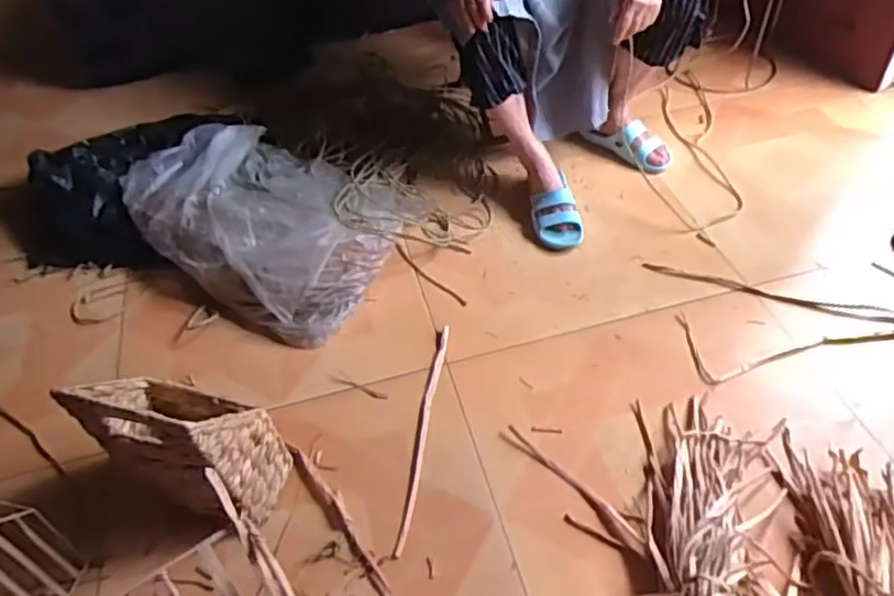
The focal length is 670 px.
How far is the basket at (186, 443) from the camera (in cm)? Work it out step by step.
Endpoints: (49, 394), (291, 467)
Physical size ≈ 36.1 cm
Apparent size = √((291 − 49)² + (467 − 394)²) = 253 px
Depth = focal length × physical size ÷ apparent size = 670 × 36.1 ÷ 253 = 95.6 cm
